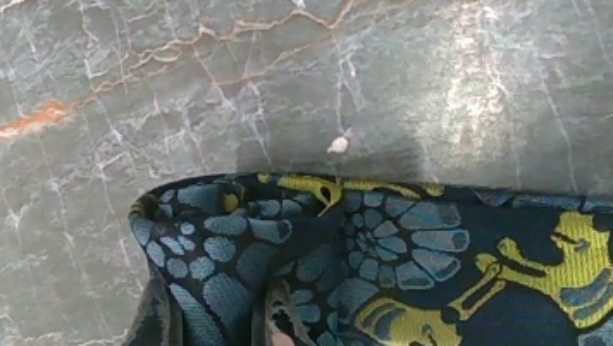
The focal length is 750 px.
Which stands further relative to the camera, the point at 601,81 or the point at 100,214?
the point at 100,214

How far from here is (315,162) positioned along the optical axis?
0.560 feet

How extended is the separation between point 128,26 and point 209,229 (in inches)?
3.33

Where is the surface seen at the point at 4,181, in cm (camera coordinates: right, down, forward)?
(-9.1, 0.3, 21.5)

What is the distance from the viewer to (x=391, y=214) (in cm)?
15.7

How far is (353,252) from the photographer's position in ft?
0.53

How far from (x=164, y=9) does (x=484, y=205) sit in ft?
0.29

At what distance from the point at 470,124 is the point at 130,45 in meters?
0.09

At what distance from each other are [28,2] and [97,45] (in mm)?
26

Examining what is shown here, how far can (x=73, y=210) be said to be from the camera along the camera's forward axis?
0.20 meters

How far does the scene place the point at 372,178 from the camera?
16.5cm

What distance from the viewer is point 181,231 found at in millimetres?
122

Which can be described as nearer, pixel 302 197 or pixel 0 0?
pixel 302 197

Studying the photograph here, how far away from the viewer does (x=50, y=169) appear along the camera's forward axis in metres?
0.21

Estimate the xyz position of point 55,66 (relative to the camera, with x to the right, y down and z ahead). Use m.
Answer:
(-0.069, -0.029, 0.199)

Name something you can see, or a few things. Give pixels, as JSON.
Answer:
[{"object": "navy tie", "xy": [610, 324]}]

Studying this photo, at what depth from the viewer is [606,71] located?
0.14 meters
